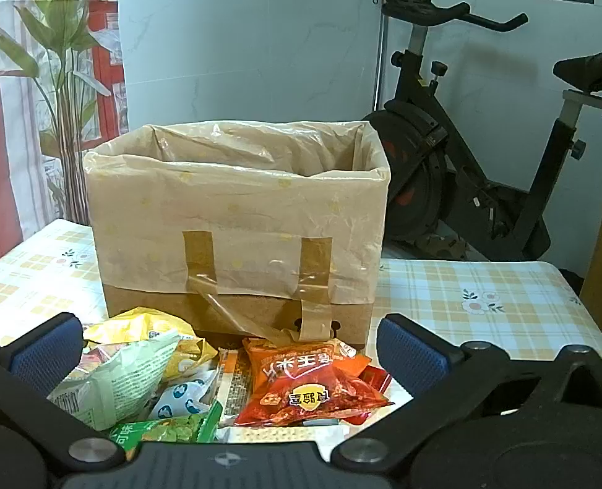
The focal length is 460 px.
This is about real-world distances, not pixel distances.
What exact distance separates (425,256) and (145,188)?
142.3 cm

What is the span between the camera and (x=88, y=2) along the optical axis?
795mm

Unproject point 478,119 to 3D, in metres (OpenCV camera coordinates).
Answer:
(0.661, -0.438, 1.553)

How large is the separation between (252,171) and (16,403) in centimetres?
34.3

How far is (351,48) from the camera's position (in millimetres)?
1694

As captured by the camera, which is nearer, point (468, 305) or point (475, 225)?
point (468, 305)

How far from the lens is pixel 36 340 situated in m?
0.094

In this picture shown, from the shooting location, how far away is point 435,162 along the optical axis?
4.731ft

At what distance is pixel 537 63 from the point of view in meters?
1.275

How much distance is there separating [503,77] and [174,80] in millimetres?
1108

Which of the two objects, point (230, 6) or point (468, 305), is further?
point (230, 6)

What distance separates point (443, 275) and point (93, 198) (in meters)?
0.497

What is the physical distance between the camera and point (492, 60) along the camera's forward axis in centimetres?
142.2

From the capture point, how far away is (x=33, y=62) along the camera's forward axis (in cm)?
69.0

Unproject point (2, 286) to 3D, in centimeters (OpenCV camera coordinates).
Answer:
(-44.1, 7.2, 58.3)

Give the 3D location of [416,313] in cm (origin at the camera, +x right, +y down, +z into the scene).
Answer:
(15.1, 8.9, 57.9)

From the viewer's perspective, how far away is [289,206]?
405 mm

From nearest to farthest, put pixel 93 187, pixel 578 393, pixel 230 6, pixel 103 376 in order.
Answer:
1. pixel 578 393
2. pixel 103 376
3. pixel 93 187
4. pixel 230 6

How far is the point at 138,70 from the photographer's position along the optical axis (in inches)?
48.69

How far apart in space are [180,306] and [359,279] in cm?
18.4

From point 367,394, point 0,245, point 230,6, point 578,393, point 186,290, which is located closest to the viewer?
point 578,393

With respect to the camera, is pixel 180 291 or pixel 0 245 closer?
pixel 180 291

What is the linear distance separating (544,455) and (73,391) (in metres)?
0.307
